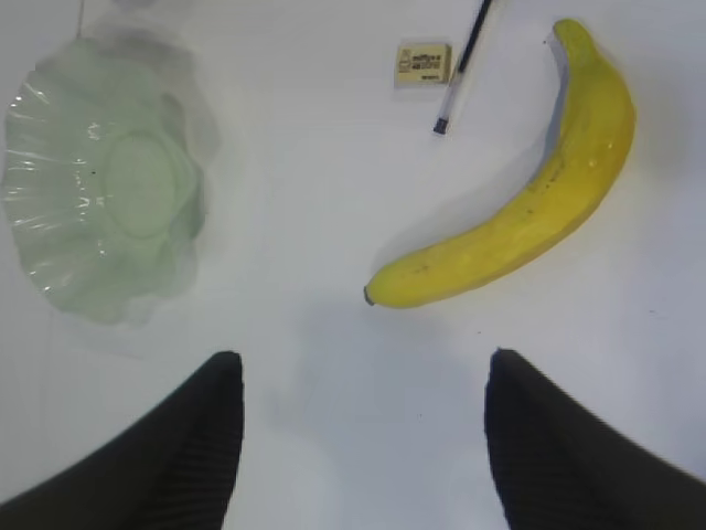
How much distance lies between the yellow banana at pixel <530, 199> and the small eraser at pixel <421, 65>, point to point?
(A) 35.3cm
(B) 10.9cm
(C) 19.6cm
Answer: B
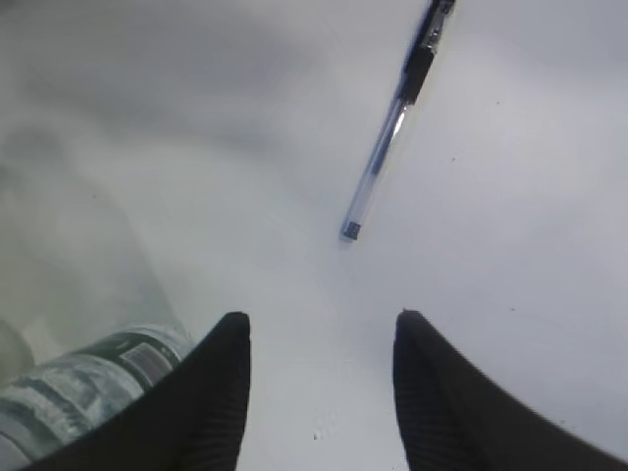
How much distance lies between the bottle at pixel <88, 384> and the spot at <320, 270>, point to point?
(A) 13.4cm
(B) 6.7cm
Answer: A
